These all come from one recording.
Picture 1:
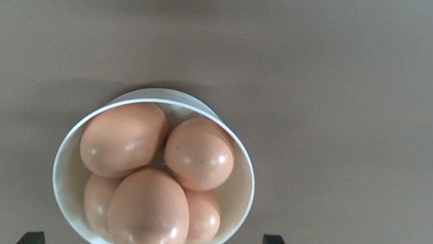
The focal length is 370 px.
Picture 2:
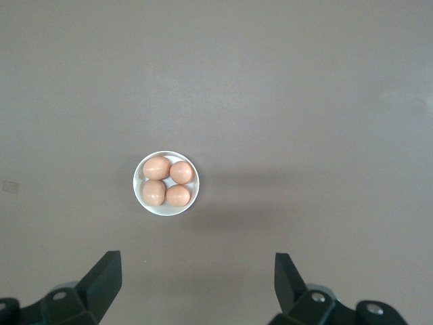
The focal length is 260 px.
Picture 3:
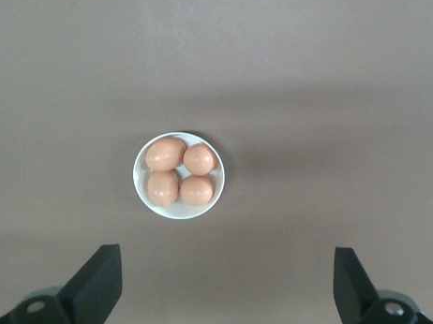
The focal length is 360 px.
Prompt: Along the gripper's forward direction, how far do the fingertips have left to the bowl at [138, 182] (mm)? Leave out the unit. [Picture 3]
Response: 312

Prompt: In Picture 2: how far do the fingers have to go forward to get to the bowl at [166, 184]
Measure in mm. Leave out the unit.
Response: 333

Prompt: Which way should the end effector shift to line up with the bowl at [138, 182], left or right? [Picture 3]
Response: left

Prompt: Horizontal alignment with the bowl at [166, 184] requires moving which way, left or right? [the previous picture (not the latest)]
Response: left

